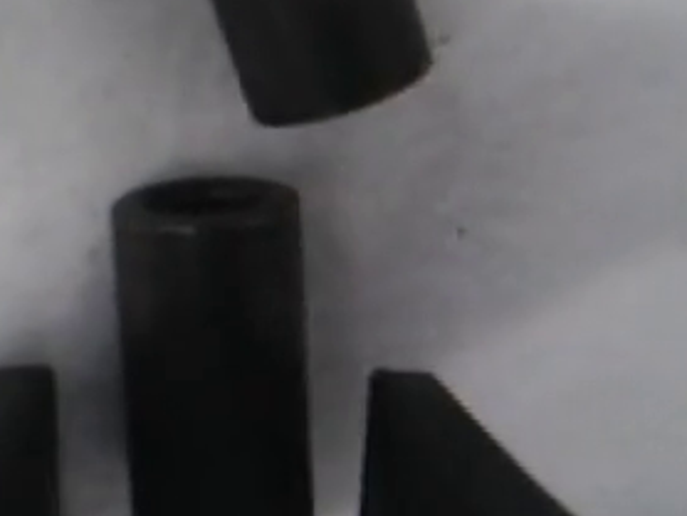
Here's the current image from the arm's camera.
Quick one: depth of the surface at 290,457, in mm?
Around 117 mm

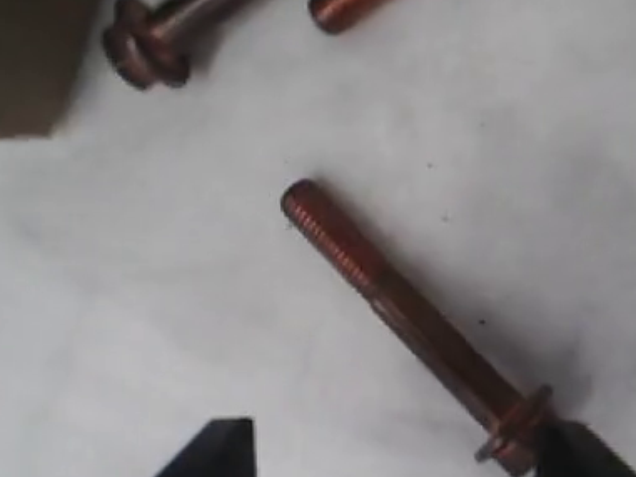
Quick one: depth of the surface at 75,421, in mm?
Around 222 mm

